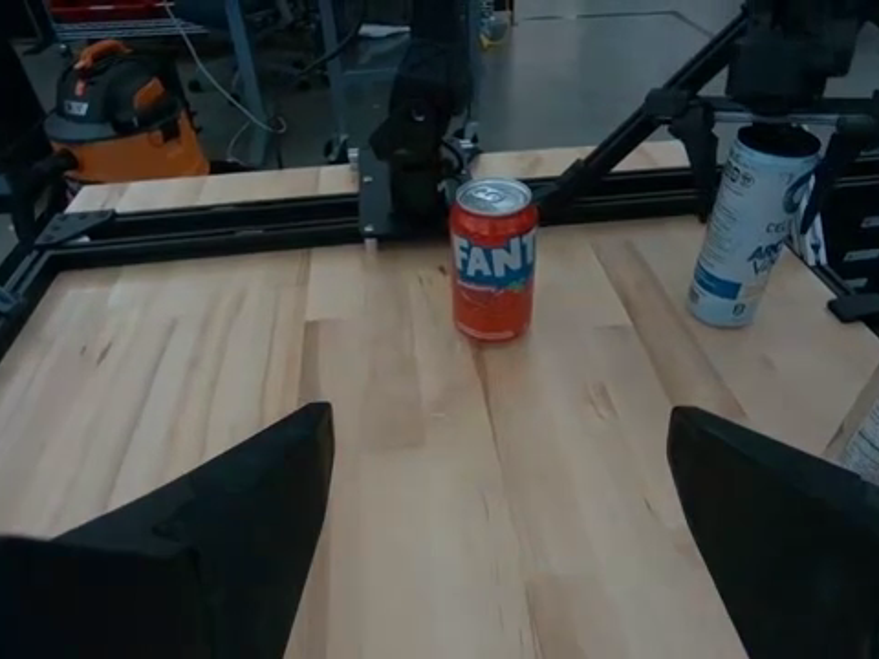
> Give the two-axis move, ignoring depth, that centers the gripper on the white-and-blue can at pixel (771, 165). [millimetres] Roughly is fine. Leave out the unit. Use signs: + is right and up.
[202, 27]
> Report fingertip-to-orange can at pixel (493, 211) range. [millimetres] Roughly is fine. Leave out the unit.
321
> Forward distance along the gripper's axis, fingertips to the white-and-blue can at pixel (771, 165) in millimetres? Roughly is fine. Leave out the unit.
328
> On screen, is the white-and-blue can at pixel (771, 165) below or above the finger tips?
above
